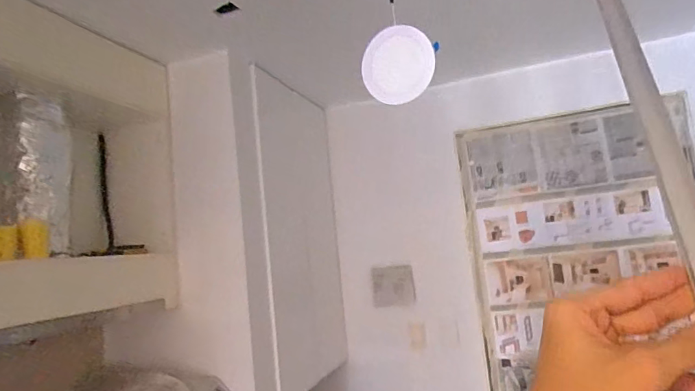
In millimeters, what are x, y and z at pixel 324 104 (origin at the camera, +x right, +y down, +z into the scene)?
(-125, -489, 2470)

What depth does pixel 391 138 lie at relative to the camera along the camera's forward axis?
260.7 cm

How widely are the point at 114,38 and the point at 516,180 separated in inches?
74.60

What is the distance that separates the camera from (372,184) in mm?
2652

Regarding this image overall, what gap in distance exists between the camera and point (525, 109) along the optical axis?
248.6 cm

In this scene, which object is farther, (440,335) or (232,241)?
(440,335)

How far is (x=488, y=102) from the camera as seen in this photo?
2527 millimetres

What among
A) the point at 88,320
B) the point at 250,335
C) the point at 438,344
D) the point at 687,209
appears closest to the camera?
the point at 88,320

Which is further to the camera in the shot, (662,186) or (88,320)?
(662,186)

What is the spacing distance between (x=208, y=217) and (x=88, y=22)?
2.667ft

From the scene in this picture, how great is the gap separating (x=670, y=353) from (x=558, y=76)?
242.9cm

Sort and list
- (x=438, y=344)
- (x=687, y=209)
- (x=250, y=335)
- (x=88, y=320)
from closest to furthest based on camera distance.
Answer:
1. (x=88, y=320)
2. (x=250, y=335)
3. (x=687, y=209)
4. (x=438, y=344)

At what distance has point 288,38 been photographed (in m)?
2.15

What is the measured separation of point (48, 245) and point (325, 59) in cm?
148.6

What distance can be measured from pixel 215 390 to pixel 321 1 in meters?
1.73

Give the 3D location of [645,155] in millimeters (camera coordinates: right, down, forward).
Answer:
(1381, -186, 2115)

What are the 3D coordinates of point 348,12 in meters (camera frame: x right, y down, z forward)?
(0.007, -0.905, 2.265)

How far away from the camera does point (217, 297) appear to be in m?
1.74

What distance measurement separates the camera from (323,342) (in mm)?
2216

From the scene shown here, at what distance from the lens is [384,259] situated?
2.63 meters

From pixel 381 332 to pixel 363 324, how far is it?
11.3 cm

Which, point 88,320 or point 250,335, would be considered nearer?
point 88,320

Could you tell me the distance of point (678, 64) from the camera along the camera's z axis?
210.8 centimetres
